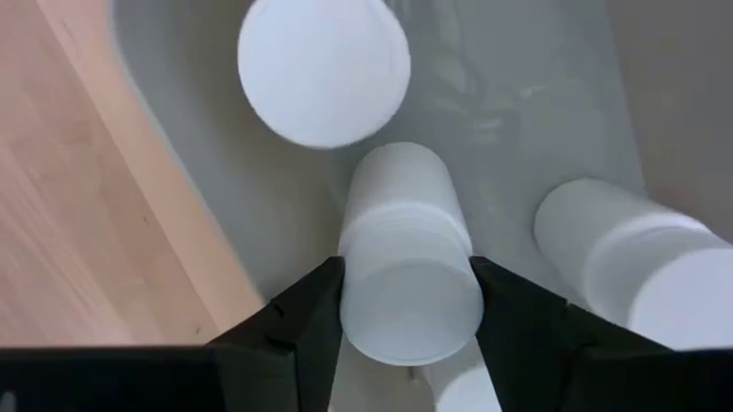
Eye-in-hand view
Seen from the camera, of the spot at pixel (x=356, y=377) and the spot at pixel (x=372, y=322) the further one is the spot at pixel (x=356, y=377).
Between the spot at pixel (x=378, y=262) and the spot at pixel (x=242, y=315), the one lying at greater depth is the spot at pixel (x=242, y=315).
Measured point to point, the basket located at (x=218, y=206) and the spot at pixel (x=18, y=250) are 0.108 m apart.
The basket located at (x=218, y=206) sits 0.169 m from the camera.
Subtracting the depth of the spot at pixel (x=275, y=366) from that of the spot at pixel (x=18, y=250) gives 0.132 m.
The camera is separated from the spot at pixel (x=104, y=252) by 0.180 m.
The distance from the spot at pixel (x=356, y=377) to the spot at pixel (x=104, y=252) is 0.141 m.
